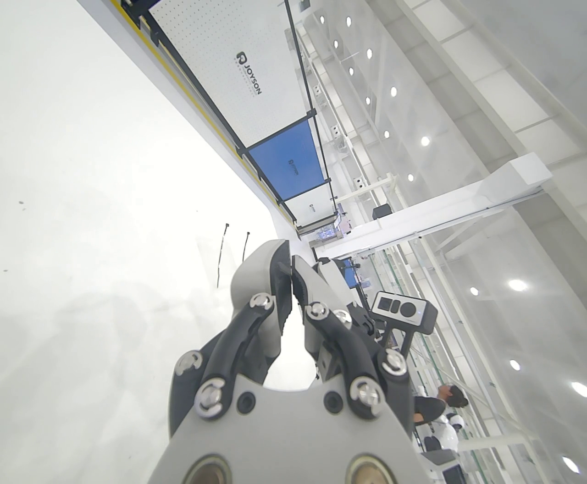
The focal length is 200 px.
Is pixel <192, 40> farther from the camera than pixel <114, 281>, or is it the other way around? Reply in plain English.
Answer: The farther one is pixel <192, 40>.
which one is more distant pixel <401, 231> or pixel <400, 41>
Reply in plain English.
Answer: Pixel <400, 41>, it's more distant.
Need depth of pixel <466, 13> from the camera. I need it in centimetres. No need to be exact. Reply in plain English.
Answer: Depth: 284 centimeters.
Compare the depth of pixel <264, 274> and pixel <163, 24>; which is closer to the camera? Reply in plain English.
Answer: The nearer one is pixel <264, 274>.
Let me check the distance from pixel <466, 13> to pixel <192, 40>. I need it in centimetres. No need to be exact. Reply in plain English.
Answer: Around 399 centimeters.
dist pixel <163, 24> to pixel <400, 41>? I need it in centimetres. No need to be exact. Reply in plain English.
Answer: Around 421 centimeters, point to point.
